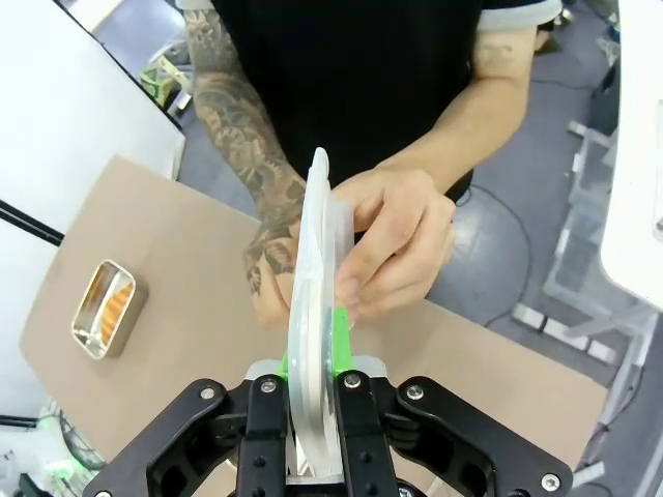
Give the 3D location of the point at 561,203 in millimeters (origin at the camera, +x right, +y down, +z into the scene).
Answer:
(1041, -236, 1507)

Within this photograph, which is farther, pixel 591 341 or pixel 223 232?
pixel 591 341

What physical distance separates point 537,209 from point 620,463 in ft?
4.00

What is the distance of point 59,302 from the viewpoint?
0.76 metres

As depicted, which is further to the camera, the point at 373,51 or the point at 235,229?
the point at 235,229

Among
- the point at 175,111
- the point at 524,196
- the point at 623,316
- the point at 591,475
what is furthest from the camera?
the point at 175,111

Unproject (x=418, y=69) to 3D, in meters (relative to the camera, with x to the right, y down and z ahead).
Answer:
(0.097, -0.218, 0.400)

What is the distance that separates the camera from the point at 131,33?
2.12m

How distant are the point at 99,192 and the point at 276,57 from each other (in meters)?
0.72

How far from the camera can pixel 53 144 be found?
1.04 metres

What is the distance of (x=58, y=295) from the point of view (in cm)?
77.1

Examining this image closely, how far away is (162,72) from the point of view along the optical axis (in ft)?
5.90

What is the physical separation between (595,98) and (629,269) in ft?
4.77

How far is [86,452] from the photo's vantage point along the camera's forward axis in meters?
0.77

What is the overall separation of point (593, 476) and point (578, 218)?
113.8 centimetres

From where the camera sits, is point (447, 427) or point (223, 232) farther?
point (223, 232)

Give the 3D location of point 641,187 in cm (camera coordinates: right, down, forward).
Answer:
(67.1, -14.7, 62.1)

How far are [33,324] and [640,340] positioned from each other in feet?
7.06

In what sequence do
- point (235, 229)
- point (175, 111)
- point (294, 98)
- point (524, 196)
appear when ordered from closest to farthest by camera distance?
point (294, 98) < point (235, 229) < point (524, 196) < point (175, 111)

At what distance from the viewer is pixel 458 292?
4.817 feet

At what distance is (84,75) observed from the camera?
1078mm

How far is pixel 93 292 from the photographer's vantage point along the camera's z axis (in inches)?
27.04

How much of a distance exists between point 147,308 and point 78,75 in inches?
40.33
